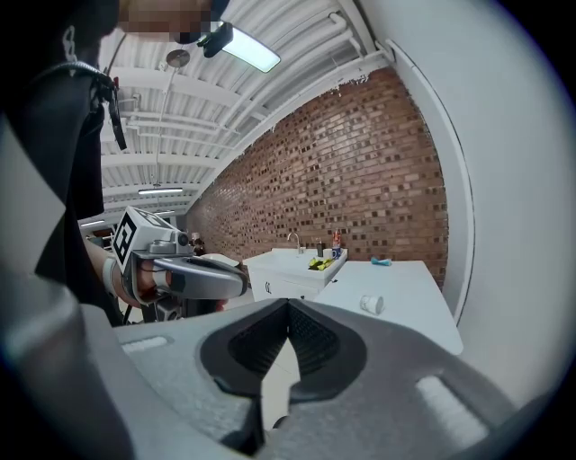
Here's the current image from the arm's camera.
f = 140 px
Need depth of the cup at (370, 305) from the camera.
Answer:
44.1cm
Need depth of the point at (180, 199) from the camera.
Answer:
422.8cm
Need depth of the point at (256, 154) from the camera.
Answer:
186.3cm
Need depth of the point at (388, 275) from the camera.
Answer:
70.5cm
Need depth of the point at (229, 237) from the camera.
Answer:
270.2cm
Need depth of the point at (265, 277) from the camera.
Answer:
130.5cm
